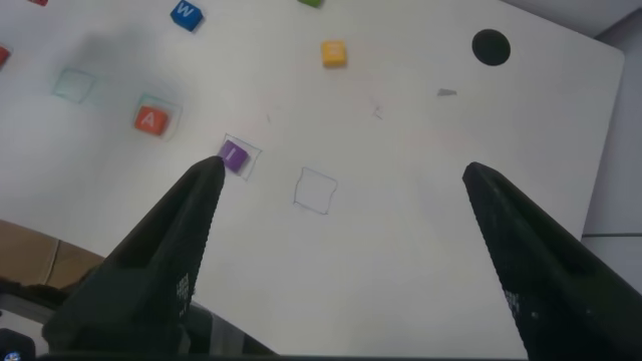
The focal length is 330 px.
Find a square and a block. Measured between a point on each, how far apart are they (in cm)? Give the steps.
Square: at (317, 186), depth ~ 42.7 cm
Block: at (333, 48), depth ~ 44.1 cm
Difference across the image ~ 18.7 cm
Depth difference = 44.1 - 42.7 = 1.4 cm
Total distance = sqrt(difference across the image**2 + depth difference**2) = sqrt(18.7**2 + 1.4**2) = 18.8 cm
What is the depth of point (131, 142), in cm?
41.7
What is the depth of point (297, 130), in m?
0.44
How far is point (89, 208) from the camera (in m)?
0.40
